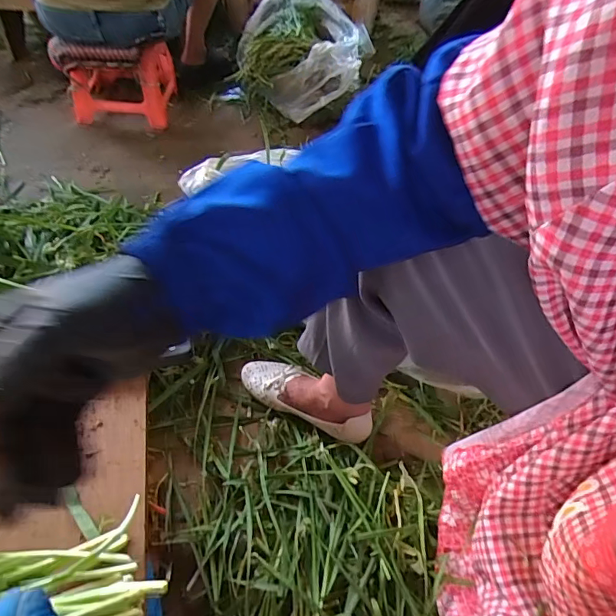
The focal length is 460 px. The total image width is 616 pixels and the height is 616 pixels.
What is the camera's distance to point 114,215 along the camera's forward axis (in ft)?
2.846

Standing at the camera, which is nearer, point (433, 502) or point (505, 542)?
point (505, 542)

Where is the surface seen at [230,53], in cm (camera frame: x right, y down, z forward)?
(-28.0, -91.7, 163.9)

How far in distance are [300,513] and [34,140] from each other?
1158mm

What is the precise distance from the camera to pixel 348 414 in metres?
0.668

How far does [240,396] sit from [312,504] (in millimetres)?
215

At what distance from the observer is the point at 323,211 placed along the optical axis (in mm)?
262

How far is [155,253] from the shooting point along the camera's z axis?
239 mm

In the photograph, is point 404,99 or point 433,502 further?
point 433,502

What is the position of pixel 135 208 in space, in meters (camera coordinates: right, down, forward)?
(-0.379, -0.219, 1.004)

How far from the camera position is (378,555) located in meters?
0.578

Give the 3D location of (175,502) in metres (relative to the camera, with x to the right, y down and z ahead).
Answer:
(-0.183, 0.270, 0.632)

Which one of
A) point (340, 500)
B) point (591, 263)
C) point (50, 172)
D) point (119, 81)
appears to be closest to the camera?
point (591, 263)

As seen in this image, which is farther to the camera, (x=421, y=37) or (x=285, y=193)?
(x=421, y=37)

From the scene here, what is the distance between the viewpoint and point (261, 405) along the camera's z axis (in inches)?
29.56

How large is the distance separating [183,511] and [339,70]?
46.78 inches

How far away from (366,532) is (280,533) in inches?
4.44

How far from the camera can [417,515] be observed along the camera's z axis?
24.33 inches

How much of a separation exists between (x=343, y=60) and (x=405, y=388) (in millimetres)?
1005

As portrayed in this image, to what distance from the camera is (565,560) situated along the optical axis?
0.321m

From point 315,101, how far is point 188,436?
100.7 cm

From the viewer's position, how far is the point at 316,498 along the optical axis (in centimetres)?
62.9

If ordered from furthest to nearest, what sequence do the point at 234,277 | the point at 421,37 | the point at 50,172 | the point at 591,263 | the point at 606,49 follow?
the point at 421,37 > the point at 50,172 > the point at 234,277 > the point at 591,263 > the point at 606,49
